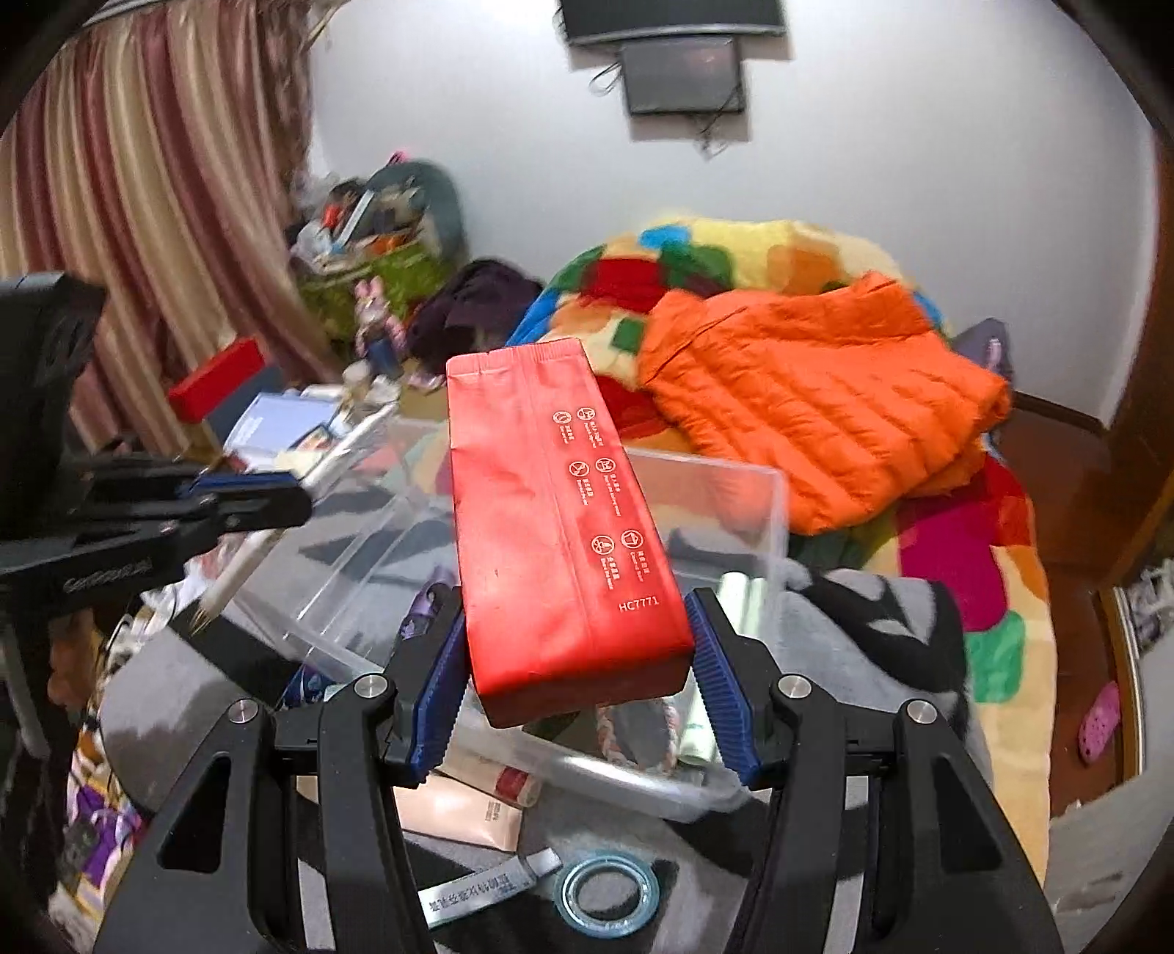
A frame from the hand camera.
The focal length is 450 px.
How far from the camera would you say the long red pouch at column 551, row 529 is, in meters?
about 0.119 meters
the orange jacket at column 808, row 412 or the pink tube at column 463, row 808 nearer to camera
the pink tube
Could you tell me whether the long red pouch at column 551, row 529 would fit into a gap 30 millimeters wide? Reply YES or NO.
NO
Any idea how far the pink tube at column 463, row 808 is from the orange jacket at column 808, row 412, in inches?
about 17.5 inches
